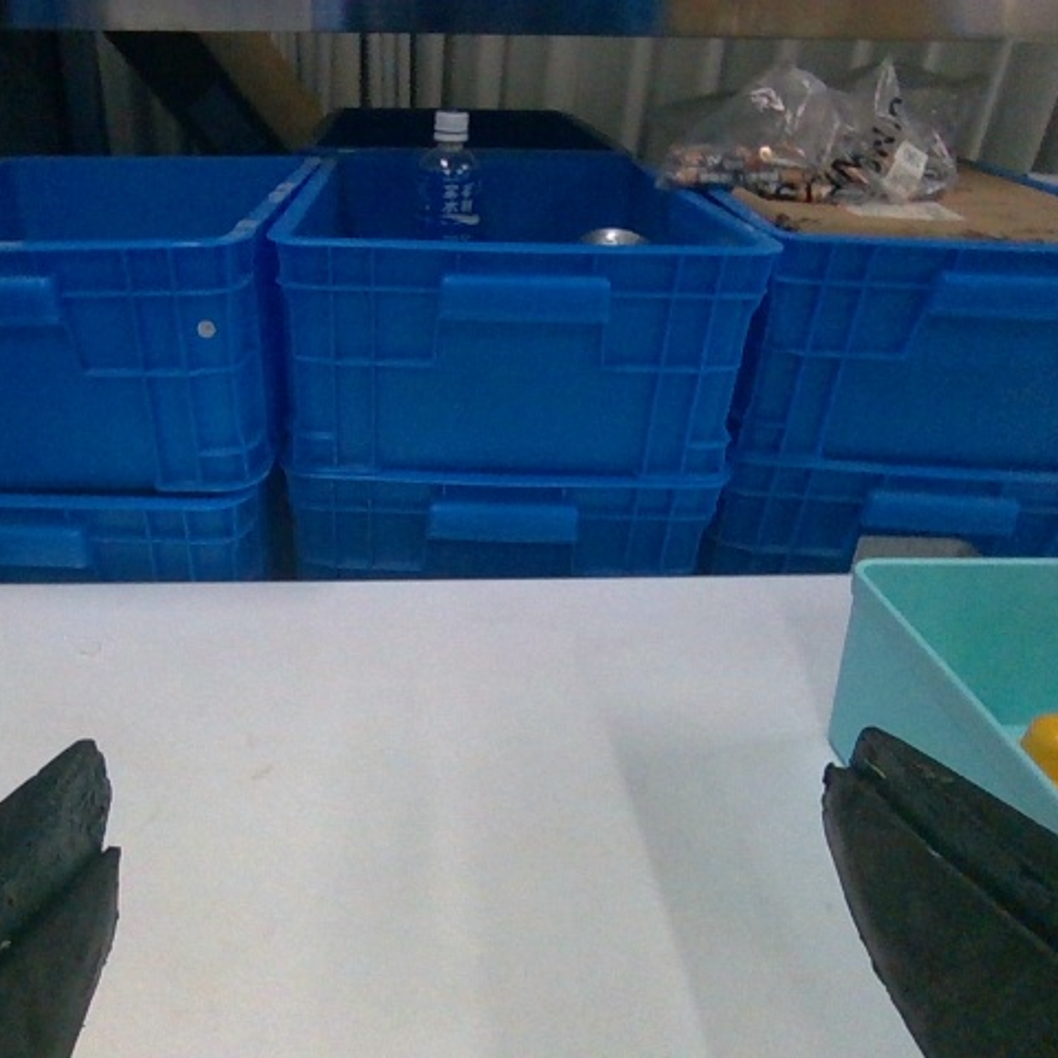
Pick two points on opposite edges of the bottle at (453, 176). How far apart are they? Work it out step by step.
Physical size ~ 5.8 cm
Edge pixels: (417, 176), (479, 176)
Size in the image = 479 - 417 = 62 px
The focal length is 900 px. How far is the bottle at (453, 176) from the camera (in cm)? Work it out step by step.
Depth = focal length * physical size / size in the image = 900 * 5.8 / 62 = 84.2 cm
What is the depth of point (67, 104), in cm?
112.2
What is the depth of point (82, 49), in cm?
110.7
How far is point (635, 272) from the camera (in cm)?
54.4
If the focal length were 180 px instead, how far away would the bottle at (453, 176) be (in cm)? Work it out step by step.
Depth = focal length * physical size / size in the image = 180 * 5.8 / 62 = 16.8 cm
